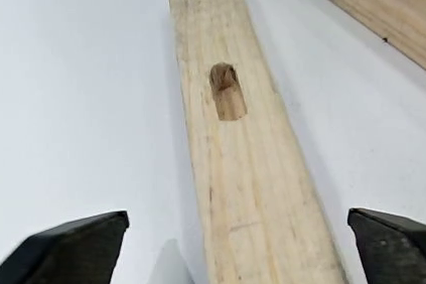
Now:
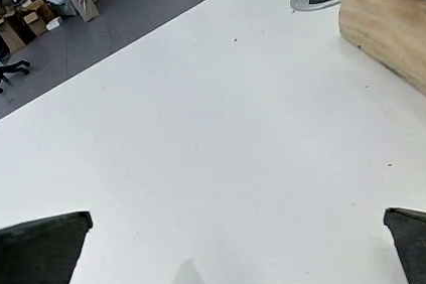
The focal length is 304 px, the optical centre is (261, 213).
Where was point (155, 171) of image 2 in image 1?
[91, 14]
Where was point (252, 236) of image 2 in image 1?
[152, 73]
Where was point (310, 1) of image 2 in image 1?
out of view
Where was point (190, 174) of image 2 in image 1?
[120, 22]
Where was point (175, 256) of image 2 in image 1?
[92, 76]
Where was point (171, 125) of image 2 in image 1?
out of view
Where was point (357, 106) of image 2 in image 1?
[263, 2]
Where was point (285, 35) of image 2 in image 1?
out of view
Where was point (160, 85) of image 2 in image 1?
out of view
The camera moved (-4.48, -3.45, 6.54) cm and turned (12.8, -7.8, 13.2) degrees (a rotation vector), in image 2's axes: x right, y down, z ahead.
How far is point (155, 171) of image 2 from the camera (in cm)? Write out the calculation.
In image 1: (91, 14)
Lens distortion: small
With the camera's turn undone = (91, 14) rotated by (-12.8, 7.8, -13.2) degrees = (127, 140)
Parallax in y = 140 - 171 = -31 px
Pixels from centre = 140 - 213 = -73 px
Depth = (focal length * move down - pixels from centre * move ahead) / parallax = (304 * (-3.45) - (-73) * 6.54) / (-31) = (-1048.8 - (-477.42)) / (-31) = -571.38 / (-31) = 18.4 cm
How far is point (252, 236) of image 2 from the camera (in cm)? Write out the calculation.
In image 1: (152, 73)
Lens distortion: small
With the camera's turn undone = (152, 73) rotated by (-12.8, 7.8, -13.2) degrees = (183, 173)
Parallax in x = 183 - 252 = -69 px
Pixels from centre = 183 - 261 = -78 px
Depth = (focal length * move right - pixels from centre * move ahead) / parallax = (304 * (-4.48) - (-78) * 6.54) / (-69) = (-1361.92 - (-510.12)) / (-69) = -851.8 / (-69) = 12.3 cm
